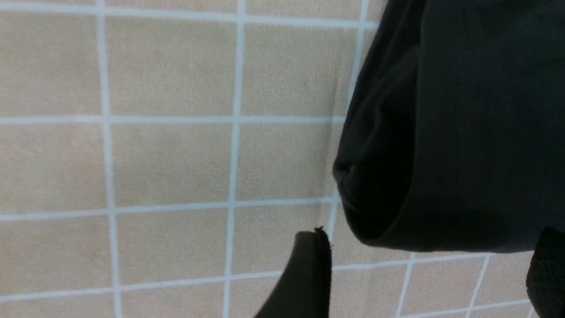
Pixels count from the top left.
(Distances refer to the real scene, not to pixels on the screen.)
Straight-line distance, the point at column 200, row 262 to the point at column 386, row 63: 112 millimeters.
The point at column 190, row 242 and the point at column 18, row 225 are 63 millimeters apart.
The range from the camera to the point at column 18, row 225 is 148 millimeters.
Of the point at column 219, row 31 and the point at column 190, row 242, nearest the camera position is the point at column 219, row 31.
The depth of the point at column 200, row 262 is 173 millimeters.
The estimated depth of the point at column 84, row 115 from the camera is 139 millimeters.
